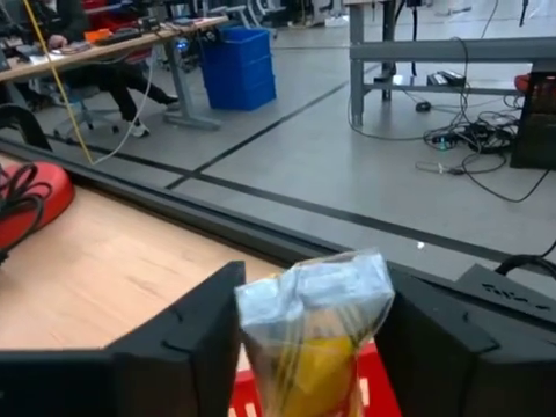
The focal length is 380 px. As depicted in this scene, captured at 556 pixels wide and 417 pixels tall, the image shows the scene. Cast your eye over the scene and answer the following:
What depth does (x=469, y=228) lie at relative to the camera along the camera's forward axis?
5.308 feet

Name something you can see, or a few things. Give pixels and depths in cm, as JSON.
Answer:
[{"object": "yellow-and-white packet", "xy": [315, 319], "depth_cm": 7.7}]

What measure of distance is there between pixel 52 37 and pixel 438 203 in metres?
2.304

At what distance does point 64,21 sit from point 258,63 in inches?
56.27

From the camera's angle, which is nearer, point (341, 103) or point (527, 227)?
point (527, 227)

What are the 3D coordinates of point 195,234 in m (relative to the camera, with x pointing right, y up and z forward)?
(-0.068, -0.021, 0.305)

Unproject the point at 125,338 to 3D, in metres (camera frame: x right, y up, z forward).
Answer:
(-0.026, -0.022, 0.062)

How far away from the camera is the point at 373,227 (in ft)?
5.592

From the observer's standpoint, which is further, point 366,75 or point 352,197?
point 366,75

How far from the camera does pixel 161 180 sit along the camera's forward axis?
2.343 m

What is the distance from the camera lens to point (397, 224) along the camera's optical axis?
170.2cm

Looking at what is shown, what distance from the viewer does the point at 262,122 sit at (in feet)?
9.704

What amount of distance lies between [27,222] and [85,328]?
0.516 feet

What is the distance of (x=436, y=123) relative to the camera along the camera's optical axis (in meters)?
2.565

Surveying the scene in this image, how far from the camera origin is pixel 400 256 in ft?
5.025

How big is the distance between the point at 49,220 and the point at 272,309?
1.139ft

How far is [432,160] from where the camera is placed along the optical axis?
7.061 feet

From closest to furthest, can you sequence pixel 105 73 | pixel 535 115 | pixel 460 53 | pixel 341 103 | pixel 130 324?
1. pixel 130 324
2. pixel 535 115
3. pixel 460 53
4. pixel 105 73
5. pixel 341 103
